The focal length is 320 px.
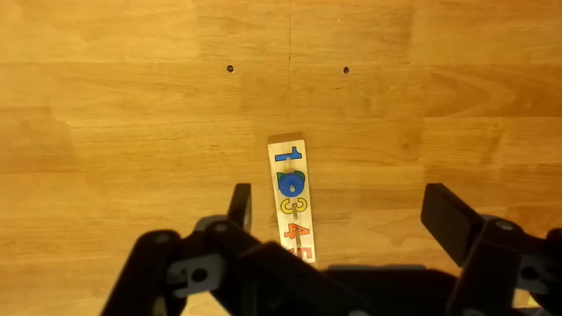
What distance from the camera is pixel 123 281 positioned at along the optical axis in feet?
0.283

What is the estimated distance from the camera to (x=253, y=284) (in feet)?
0.299

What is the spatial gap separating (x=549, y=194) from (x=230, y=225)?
62.0cm

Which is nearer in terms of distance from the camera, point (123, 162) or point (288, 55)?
point (288, 55)

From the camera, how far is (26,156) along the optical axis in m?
0.464

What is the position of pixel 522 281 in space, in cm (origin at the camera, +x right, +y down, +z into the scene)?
(8.3, 4.2, 11.1)

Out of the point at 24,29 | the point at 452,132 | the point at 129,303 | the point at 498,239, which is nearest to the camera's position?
the point at 129,303

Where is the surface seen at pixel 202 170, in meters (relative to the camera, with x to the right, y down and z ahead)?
(-0.119, 0.016, 0.483)

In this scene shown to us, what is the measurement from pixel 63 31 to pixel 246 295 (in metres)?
0.464

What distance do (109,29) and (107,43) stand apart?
19mm

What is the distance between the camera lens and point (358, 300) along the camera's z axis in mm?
72

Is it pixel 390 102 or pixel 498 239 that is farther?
pixel 390 102

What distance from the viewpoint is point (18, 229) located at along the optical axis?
50.2 centimetres

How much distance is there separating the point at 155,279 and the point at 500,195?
1.930 ft

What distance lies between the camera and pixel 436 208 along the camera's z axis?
14.9 centimetres

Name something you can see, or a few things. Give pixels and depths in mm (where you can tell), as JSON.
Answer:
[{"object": "blue ring", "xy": [285, 184]}, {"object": "light-wood holder", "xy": [284, 219], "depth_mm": 511}]

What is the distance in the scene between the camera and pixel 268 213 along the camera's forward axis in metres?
0.512

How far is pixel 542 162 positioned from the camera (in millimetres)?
510
